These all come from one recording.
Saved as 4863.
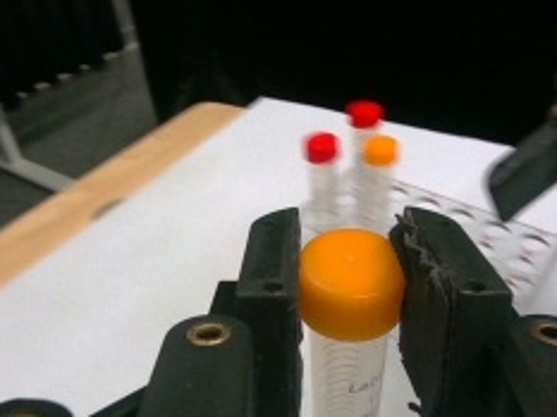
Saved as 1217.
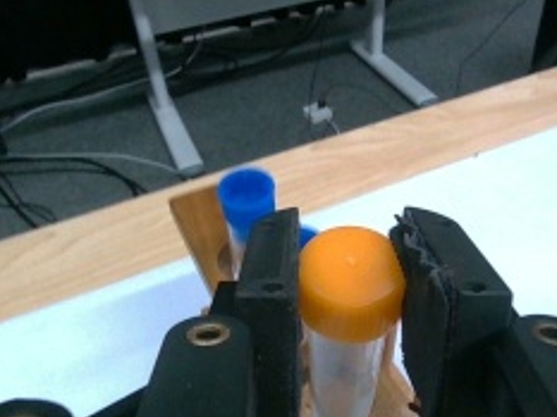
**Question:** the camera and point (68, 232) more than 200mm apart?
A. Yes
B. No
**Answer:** A

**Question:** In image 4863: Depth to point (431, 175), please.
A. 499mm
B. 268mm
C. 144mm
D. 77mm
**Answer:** A

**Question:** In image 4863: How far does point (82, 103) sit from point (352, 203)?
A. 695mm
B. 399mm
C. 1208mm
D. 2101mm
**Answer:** D

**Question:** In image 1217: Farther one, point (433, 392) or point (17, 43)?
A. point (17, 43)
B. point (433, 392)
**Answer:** A

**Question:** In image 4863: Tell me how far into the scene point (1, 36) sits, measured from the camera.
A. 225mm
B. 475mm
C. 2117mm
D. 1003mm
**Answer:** C

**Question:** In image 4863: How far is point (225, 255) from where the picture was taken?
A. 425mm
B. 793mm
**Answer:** A

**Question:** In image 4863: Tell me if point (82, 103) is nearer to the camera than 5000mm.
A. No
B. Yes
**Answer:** B

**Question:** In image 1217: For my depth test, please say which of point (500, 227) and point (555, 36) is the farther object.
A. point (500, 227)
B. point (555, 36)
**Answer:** B

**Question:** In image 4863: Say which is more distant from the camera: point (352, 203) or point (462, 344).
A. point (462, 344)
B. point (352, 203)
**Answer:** B

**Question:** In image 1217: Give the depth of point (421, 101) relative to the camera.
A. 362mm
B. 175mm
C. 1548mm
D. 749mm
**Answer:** C

